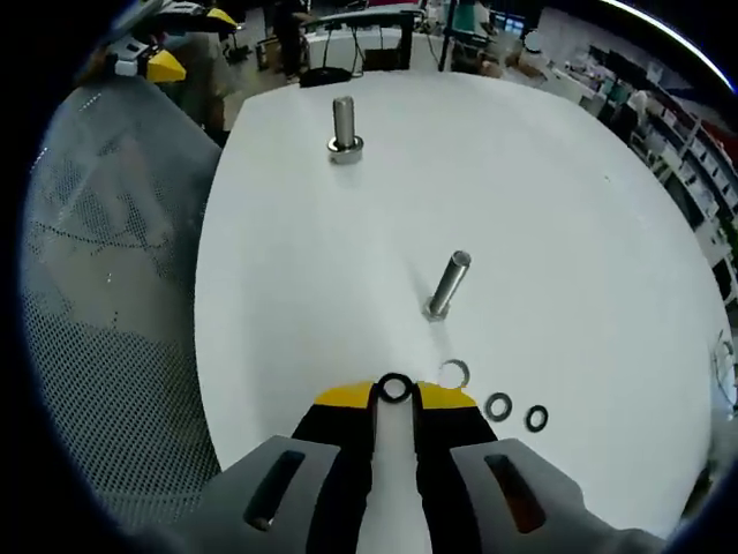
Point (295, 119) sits 30.4 centimetres from the camera.
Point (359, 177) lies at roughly 22.8 centimetres from the camera.
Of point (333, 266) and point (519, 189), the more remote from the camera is point (519, 189).
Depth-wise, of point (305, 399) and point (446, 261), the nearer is point (305, 399).
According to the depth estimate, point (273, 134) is 28.0 centimetres from the camera.
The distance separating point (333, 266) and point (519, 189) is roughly 22.2 centimetres.
